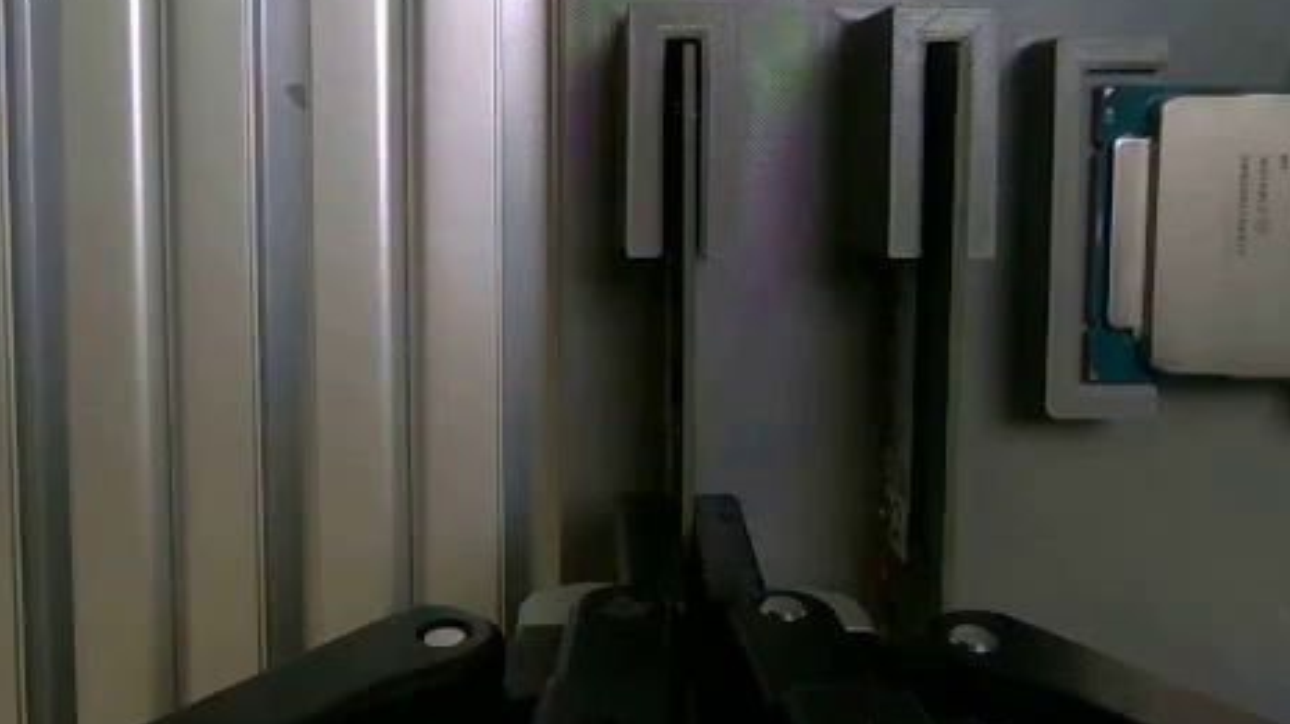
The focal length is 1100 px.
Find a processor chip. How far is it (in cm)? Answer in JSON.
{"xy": [1266, 231], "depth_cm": 16.1}
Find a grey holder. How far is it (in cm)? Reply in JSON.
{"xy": [786, 425], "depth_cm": 17.6}
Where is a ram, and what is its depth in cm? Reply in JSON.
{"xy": [681, 264], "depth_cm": 15.8}
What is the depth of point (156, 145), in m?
0.180
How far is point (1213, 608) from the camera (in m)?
0.178
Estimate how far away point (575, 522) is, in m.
0.180
